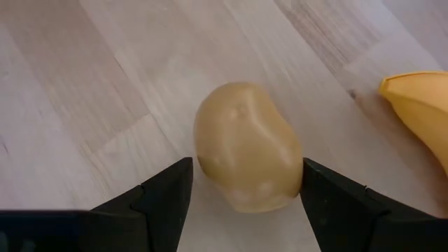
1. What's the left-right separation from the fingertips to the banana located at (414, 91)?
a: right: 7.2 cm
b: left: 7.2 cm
a: right: 7.2 cm
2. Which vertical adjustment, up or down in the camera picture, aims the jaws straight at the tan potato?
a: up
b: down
a: up
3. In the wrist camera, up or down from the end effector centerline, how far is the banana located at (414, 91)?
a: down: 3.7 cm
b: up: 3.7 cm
b: up: 3.7 cm
